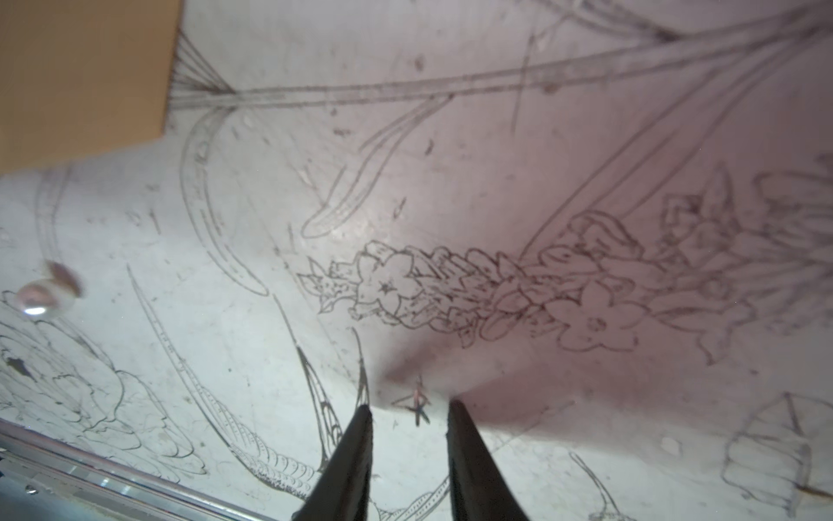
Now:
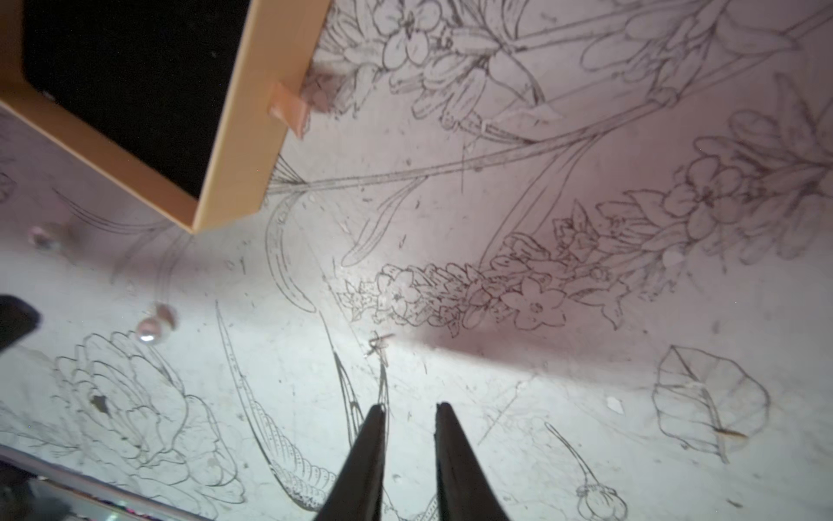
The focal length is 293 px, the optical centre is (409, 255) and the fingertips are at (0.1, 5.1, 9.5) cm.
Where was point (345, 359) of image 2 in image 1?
[312, 355]
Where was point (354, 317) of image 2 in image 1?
[323, 307]
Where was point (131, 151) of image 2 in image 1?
out of view
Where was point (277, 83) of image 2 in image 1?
out of view
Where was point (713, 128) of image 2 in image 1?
out of view
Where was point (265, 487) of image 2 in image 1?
[227, 465]
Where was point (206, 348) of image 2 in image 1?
[128, 323]
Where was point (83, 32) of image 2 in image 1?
out of view
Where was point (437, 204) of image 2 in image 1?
[465, 150]
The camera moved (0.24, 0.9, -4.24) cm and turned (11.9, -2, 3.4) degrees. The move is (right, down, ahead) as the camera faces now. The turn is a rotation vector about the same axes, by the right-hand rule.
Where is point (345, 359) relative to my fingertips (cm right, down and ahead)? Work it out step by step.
Match in image 1: (312, 355)
Lens distortion: small
Corrected for the turn = (312, 355) rotated by (-11.9, 2, -3.4) degrees = (322, 434)
Shift in y = 434 - 359 = 75 px
Pixels from centre = 434 - 255 = 179 px
Depth = (focal length × move down - pixels from centre × move ahead) / shift = (293 × 0.9 - 179 × (-4.24)) / 75 = (263.7 - (-758.96)) / 75 = 1022.66 / 75 = 13.6 cm
Right of the camera ≈ -2.9 cm
Down from the camera ≈ 4.5 cm
Offset = (right, down, depth) - fingertips = (-2.9, 4.5, 13.6) - (0.1, 5.1, 9.5) = (-3.0, -0.6, 4.1) cm
Between the fingers? no
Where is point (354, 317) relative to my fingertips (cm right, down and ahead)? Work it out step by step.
Match in image 1: (323, 307)
Lens distortion: small
Corrected for the turn = (323, 307) rotated by (-11.9, 2, -3.4) degrees = (334, 377)
Shift in y = 377 - 317 = 60 px
Pixels from centre = 377 - 255 = 122 px
Depth = (focal length × move down - pixels from centre × move ahead) / shift = (293 × 0.9 - 122 × (-4.24)) / 60 = (263.7 - (-517.28)) / 60 = 780.98 / 60 = 13.0 cm
Right of the camera ≈ -2.4 cm
Down from the camera ≈ 2.6 cm
Offset = (right, down, depth) - fingertips = (-2.4, 2.6, 13.0) - (0.1, 5.1, 9.5) = (-2.5, -2.5, 3.5) cm
Between the fingers? no
